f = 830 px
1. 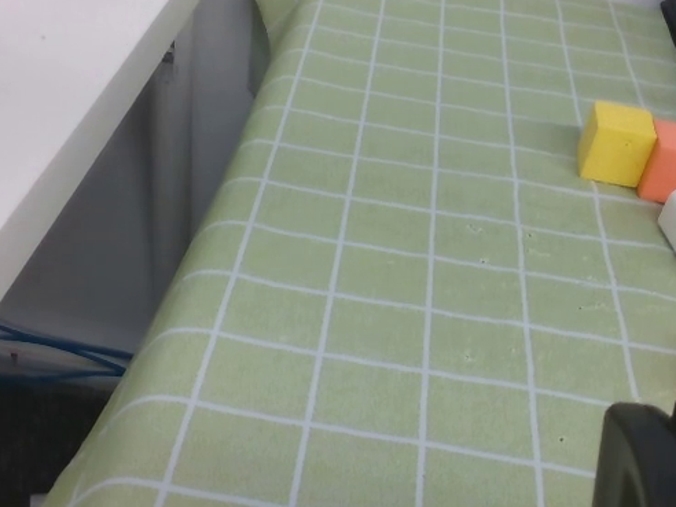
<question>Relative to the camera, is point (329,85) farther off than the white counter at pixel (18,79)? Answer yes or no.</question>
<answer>yes</answer>
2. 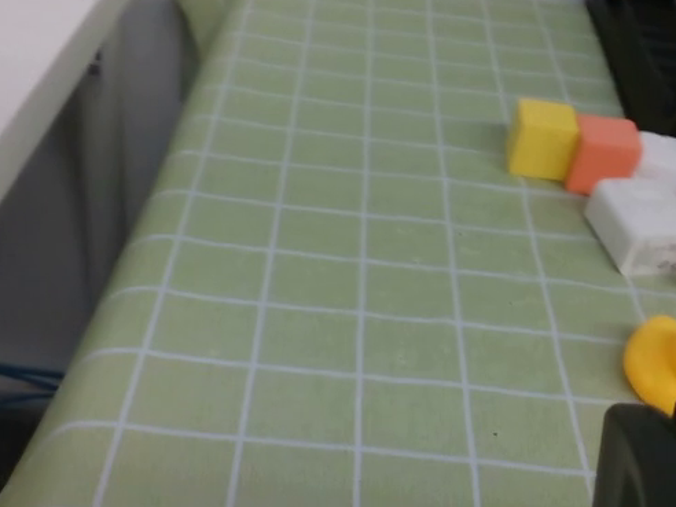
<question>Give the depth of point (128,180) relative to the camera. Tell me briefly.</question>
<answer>Estimated at 36.9 in.</answer>
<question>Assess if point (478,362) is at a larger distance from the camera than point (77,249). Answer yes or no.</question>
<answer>no</answer>
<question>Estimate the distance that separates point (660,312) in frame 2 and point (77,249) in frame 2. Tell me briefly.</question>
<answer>Straight line: 28.2 in.</answer>
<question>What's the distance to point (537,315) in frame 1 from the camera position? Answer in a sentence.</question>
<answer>That's 16.6 in.</answer>
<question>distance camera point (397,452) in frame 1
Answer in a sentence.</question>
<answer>The depth is 13.6 in.</answer>
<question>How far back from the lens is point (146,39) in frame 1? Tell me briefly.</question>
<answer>Looks like 20.9 in.</answer>
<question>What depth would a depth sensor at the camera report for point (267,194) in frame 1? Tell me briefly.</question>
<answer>Estimated at 18.7 in.</answer>
